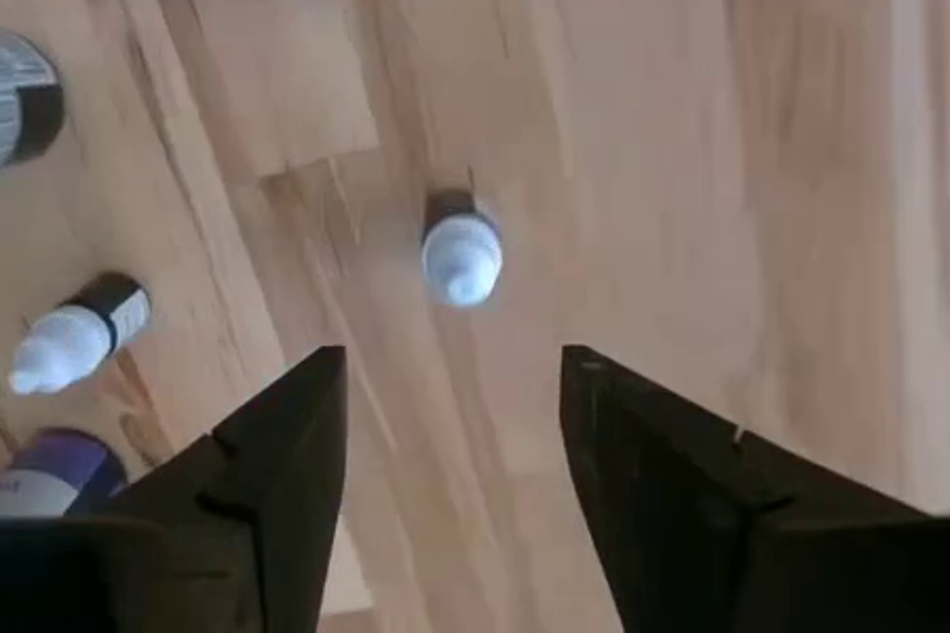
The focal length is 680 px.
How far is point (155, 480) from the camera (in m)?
0.065
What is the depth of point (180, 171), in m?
0.183
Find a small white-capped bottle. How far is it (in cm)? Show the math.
Pixel: (461, 243)
Endpoints: (423, 250), (501, 250)
Apparent size = 501 - 423 = 78 px
True size: about 1.7 cm
Distance = focal length * true size / apparent size = 680 * 1.7 / 78 = 14.8 cm
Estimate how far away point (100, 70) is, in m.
0.176
